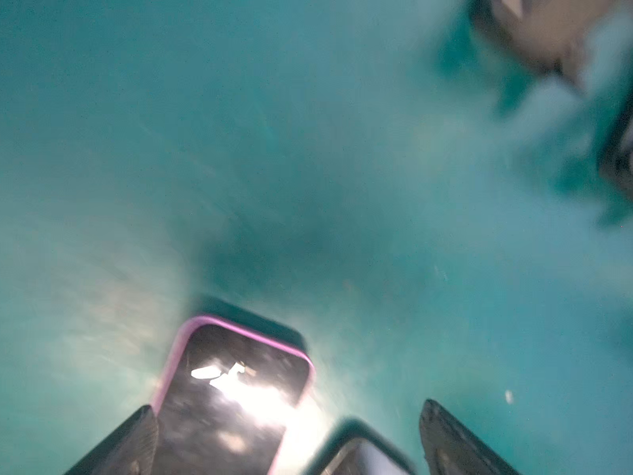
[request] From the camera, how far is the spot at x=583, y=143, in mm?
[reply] From the viewpoint of this photo, the spot at x=583, y=143 is 205 millimeters away.
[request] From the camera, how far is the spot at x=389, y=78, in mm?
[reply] From the viewpoint of this photo, the spot at x=389, y=78 is 158 millimeters away.
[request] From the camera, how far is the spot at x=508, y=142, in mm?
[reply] From the viewpoint of this photo, the spot at x=508, y=142 is 185 millimeters away.
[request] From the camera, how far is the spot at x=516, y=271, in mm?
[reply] From the viewpoint of this photo, the spot at x=516, y=271 is 192 millimeters away.
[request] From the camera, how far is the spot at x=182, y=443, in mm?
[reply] From the viewpoint of this photo, the spot at x=182, y=443 is 124 millimeters away.
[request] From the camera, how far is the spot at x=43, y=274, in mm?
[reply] From the viewpoint of this photo, the spot at x=43, y=274 is 105 millimeters away.
